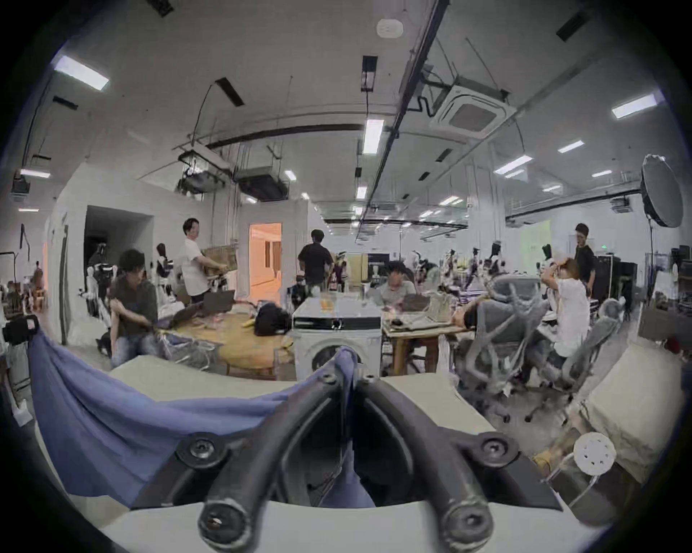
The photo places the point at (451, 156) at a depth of 5.97 m.
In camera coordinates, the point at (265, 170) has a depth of 4.47 m.
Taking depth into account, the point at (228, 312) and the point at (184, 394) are 0.91 m apart.
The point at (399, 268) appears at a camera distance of 2.20 m.
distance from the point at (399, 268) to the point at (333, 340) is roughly 1.23 m
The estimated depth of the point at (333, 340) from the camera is 1.30 m.
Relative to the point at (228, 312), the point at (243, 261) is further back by 4.48 m.
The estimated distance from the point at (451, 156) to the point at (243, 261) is 8.07 m.
